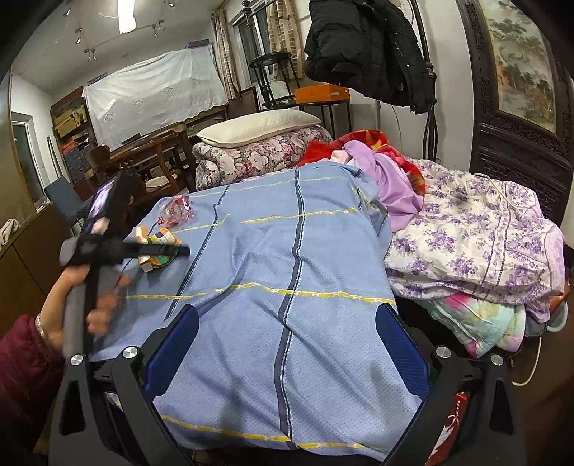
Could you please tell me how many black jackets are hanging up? Just one
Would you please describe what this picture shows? A cluttered room with a large surface covered in blue cloth with yellow and dark stripes, piles of floral bedding, a hanging black jacket, and a hand holding a dark device on the left, seen from above a black two-jawed gripper.
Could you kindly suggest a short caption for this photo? Gripper's view of a cluttered bedroom
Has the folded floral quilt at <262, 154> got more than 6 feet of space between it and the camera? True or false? false
